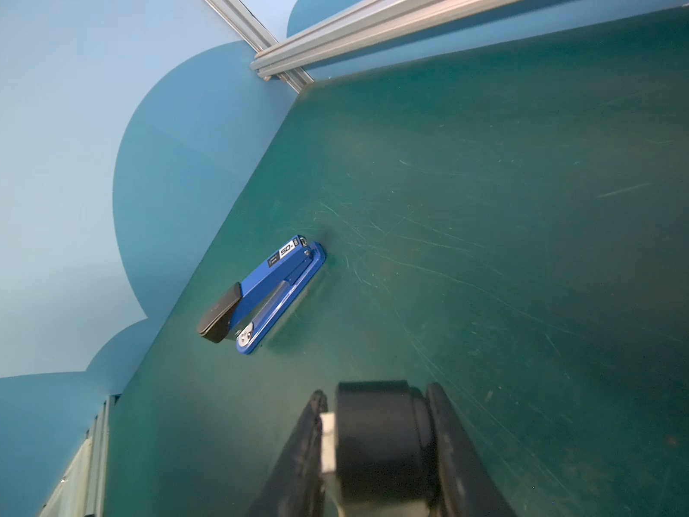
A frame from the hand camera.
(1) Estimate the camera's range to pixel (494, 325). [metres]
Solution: 0.180
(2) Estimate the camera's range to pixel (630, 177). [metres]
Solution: 0.154
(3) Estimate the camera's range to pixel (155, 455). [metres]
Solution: 0.422
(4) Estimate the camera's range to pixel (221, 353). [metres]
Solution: 0.406
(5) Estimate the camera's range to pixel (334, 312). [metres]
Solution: 0.285
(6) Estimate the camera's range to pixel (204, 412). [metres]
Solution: 0.379
